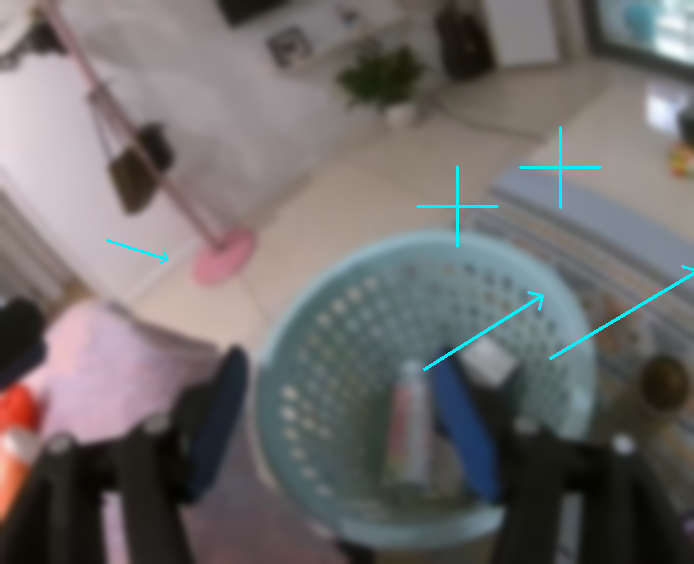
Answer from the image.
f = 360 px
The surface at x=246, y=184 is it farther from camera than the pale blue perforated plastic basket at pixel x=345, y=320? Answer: yes
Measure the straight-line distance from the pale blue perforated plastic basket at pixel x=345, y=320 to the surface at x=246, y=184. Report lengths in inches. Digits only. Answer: 62
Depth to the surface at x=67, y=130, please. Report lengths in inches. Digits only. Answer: 44
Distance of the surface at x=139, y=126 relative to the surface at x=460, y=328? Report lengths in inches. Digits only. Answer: 58
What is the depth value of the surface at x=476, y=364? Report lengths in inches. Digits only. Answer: 14
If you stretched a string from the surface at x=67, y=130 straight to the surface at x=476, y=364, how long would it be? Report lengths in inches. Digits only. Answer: 69
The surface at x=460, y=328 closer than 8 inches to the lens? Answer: no
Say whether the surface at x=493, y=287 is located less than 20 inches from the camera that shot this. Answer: yes
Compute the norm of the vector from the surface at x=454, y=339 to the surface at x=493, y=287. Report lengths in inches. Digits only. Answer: 4
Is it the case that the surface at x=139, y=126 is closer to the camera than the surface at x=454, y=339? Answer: no
